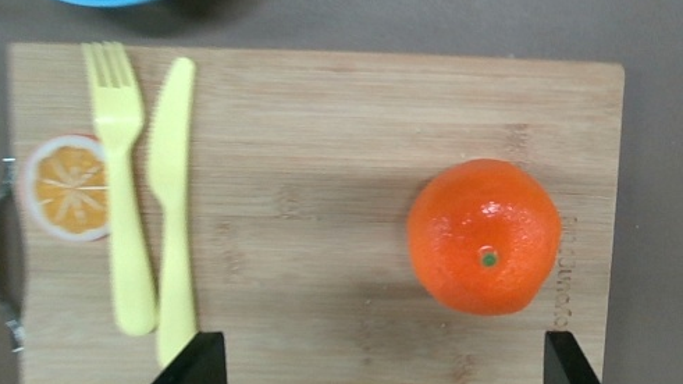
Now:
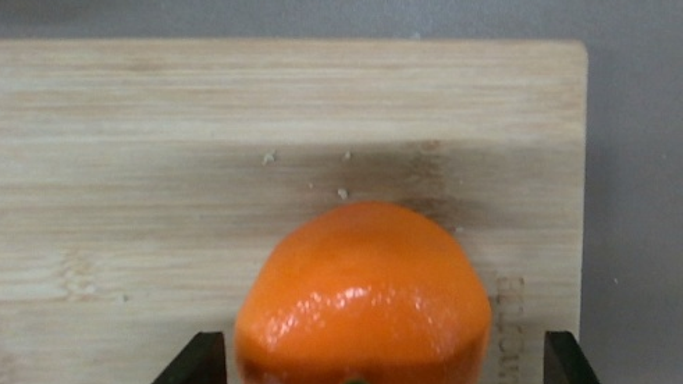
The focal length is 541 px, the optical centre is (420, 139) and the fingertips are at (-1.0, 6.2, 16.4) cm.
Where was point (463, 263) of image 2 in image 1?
[547, 198]
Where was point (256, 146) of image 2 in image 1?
[409, 123]
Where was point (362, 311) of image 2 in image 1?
[494, 215]
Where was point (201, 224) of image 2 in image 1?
[370, 172]
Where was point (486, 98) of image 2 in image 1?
[558, 98]
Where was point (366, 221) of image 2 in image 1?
[489, 167]
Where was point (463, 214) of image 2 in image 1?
[540, 173]
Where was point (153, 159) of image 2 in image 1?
[343, 128]
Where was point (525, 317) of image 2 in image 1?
[576, 244]
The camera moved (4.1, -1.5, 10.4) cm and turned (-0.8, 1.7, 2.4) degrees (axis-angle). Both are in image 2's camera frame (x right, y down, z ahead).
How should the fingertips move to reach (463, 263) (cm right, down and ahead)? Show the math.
In image 1: (547, 198)
Lens distortion: small
Corrected for the turn = (547, 198) rotated by (0.8, -1.7, -2.4) degrees = (532, 185)
Parallax in y = 185 - 263 = -78 px
Pixels from centre = 185 - 139 = 46 px
Depth = (focal length * move down - pixels from centre * move ahead) / parallax = (541 * (-1.5) - 46 * 10.4) / (-78) = (-811.5 - 478.4) / (-78) = -1289.9 / (-78) = 16.5 cm
Right of the camera = (x - centre x) * depth / focal length = (463 - 420) * 16.5 / 541 = 1.3 cm
Down from the camera = (y - centre y) * depth / focal length = (263 - 139) * 16.5 / 541 = 3.8 cm
Offset = (right, down, depth) - fingertips = (1.3, 3.8, 16.5) - (-1.0, 6.2, 16.4) = (2.3, -2.4, 0.1) cm
If I closed now, would that point be between the fingertips? no
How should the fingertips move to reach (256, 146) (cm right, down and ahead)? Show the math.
In image 1: (409, 123)
Lens distortion: small
Corrected for the turn = (409, 123) rotated by (0.8, -1.7, -2.4) degrees = (392, 116)
Parallax in x = 392 - 256 = 136 px
Pixels from centre = 392 - 420 = -28 px
Depth = (focal length * move right - pixels from centre * move ahead) / parallax = (541 * 4.1 - (-28) * 10.4) / 136 = (2218.1 - (-291.2)) / 136 = 2509.3 / 136 = 18.5 cm
Right of the camera = (x - centre x) * depth / focal length = (256 - 420) * 18.5 / 541 = -5.6 cm
Down from the camera = (y - centre y) * depth / focal length = (146 - 139) * 18.5 / 541 = 0.2 cm
Offset = (right, down, depth) - fingertips = (-5.6, 0.2, 18.5) - (-1.0, 6.2, 16.4) = (-4.6, -6.0, 2.1) cm
If I closed now, would that point be between the fingertips? no
